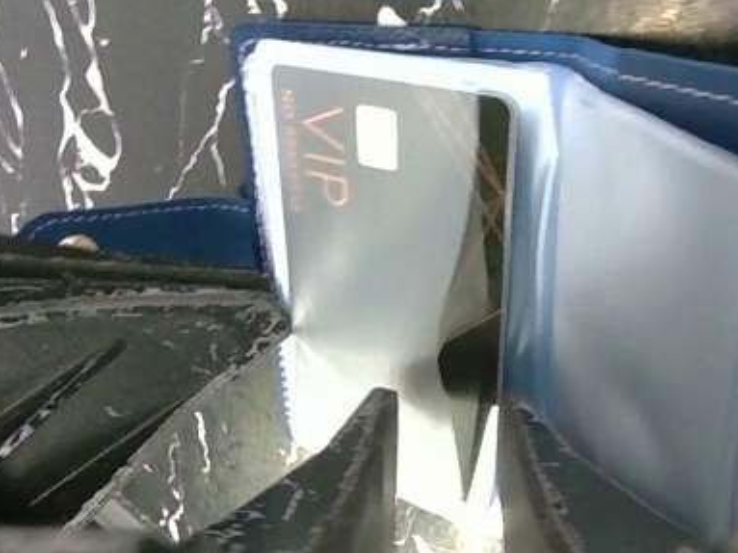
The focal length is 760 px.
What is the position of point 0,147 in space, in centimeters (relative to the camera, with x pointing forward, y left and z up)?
(25.4, 11.5, 4.0)

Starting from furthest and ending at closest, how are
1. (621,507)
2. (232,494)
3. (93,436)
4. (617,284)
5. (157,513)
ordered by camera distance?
(157,513) > (232,494) > (93,436) > (617,284) > (621,507)

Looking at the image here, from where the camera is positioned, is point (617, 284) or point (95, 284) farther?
point (95, 284)

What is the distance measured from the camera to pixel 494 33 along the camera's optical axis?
0.428ft

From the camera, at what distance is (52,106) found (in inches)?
8.94

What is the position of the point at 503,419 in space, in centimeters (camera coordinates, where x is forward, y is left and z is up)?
(13.1, -2.4, -2.5)

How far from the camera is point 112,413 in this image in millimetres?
162

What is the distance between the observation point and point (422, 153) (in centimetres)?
13.3

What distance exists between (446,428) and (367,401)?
21mm

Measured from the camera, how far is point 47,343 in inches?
5.92

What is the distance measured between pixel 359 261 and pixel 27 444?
7.5 centimetres

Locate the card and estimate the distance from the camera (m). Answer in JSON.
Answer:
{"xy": [390, 191], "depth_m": 0.140}

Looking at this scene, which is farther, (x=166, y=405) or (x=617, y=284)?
(x=166, y=405)

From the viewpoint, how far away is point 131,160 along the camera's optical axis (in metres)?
0.211

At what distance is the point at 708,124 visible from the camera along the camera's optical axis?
9.8 centimetres

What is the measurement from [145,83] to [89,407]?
8.3 cm

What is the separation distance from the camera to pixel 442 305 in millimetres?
140

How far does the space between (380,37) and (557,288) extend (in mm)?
59
